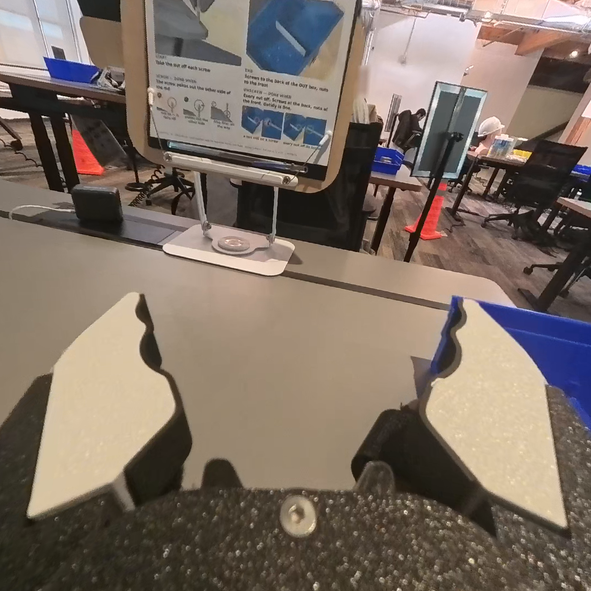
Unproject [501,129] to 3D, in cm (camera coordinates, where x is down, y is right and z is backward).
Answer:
(-193.5, 239.2, -356.9)

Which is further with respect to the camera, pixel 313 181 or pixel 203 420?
pixel 313 181

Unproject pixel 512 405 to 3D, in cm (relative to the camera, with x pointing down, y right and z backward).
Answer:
(2.7, 5.3, -7.2)

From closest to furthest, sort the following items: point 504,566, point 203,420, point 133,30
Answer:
point 504,566 → point 203,420 → point 133,30

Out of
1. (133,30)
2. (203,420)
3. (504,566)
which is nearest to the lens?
(504,566)

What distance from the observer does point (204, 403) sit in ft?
0.981

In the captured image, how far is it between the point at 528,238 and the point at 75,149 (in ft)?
17.114

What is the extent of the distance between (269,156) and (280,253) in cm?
18.9

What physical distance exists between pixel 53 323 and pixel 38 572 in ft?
1.323

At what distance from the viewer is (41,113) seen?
195.8 cm

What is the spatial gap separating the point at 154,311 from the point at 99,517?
1.276 ft

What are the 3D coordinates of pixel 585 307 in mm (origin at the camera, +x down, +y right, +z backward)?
(94, 2256, -2316)

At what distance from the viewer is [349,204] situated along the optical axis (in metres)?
1.132

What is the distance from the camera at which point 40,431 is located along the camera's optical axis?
0.065 m

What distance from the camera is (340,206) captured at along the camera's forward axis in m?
1.142

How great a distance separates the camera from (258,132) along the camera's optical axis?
0.468 meters

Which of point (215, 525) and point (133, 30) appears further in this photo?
point (133, 30)

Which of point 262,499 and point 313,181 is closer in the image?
point 262,499

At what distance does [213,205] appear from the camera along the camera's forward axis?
6.167ft

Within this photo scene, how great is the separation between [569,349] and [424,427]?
40.7 centimetres

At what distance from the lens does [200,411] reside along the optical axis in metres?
0.291

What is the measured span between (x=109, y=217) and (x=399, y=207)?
3.992 m

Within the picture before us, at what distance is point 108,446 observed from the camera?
0.204ft
